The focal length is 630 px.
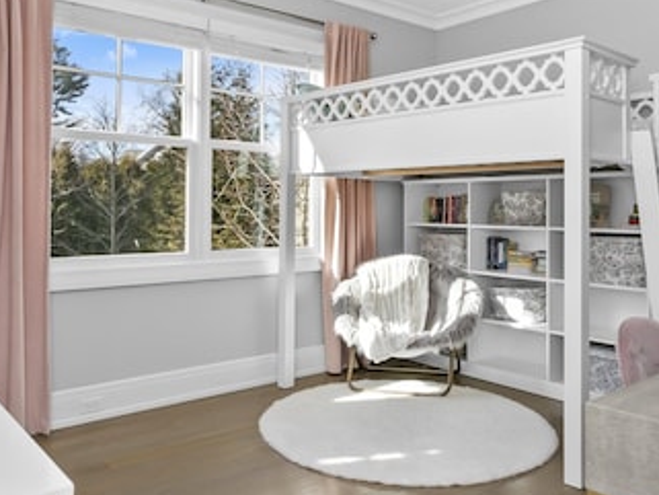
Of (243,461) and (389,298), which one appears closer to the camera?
(243,461)

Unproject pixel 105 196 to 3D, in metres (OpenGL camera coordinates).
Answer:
(-1.22, 0.29, -3.54)

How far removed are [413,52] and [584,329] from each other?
2.73 metres

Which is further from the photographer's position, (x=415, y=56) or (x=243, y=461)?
(x=415, y=56)

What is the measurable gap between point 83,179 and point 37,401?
3.72 ft

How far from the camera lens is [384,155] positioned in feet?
11.1

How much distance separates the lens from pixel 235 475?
9.12 feet

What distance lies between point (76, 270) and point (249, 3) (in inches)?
72.3

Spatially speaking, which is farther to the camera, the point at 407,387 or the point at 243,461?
the point at 407,387

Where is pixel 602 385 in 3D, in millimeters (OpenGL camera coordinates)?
(1505, -747, -3450)

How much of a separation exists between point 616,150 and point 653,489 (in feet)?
6.93

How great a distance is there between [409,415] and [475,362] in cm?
102

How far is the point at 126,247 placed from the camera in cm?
362

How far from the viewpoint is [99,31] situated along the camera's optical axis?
3.34 metres

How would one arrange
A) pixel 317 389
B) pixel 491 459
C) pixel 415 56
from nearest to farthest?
pixel 491 459 → pixel 317 389 → pixel 415 56

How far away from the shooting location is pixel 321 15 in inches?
161

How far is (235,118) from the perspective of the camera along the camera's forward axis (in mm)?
3939

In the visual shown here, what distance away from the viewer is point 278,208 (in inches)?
163

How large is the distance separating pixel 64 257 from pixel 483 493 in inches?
93.3

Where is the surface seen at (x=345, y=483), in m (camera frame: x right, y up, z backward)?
(0.08, -0.95, -2.66)

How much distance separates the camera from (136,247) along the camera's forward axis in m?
3.65

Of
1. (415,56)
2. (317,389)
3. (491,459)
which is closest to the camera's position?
(491,459)

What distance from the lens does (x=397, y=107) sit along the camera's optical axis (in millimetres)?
3314
